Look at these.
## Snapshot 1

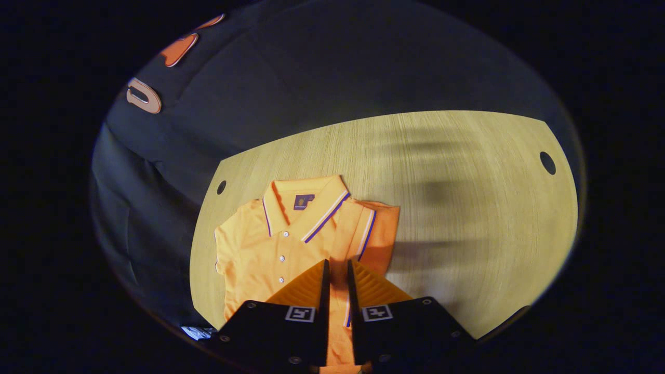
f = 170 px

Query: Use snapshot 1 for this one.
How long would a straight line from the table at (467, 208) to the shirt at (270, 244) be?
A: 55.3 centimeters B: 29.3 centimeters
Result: B
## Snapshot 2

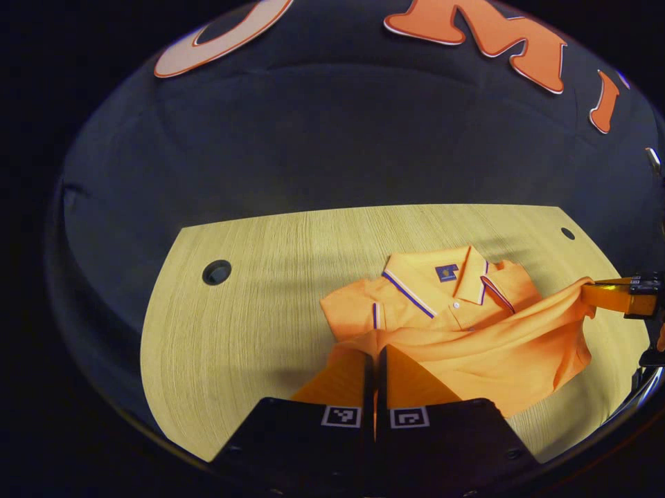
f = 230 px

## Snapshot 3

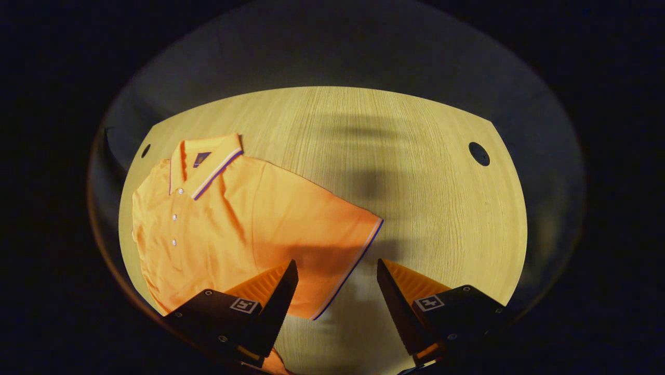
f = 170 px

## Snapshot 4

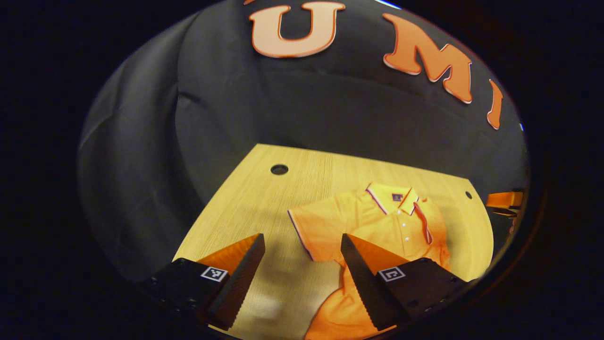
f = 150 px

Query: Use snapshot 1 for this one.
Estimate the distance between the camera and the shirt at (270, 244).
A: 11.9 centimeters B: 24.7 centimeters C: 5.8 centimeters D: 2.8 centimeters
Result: B
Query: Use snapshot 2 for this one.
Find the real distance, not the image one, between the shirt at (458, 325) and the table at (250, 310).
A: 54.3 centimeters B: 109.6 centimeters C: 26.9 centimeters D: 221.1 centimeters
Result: C
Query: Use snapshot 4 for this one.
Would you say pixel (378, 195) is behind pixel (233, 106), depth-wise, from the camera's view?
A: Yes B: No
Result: B
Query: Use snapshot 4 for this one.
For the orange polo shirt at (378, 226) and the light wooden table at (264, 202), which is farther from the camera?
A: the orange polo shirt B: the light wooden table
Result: B
